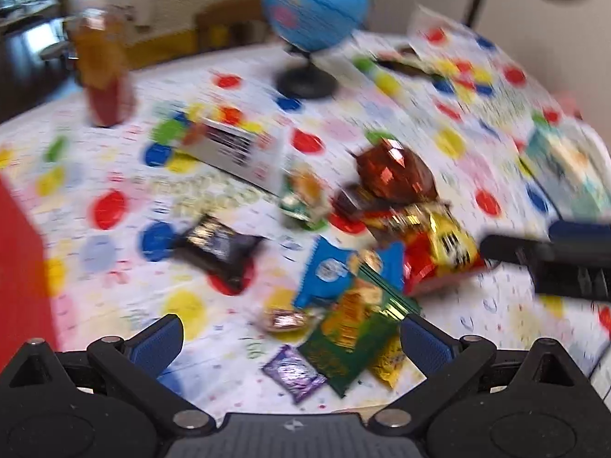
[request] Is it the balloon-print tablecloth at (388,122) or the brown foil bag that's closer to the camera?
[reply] The brown foil bag.
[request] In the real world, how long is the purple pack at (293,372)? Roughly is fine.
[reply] 4 cm.
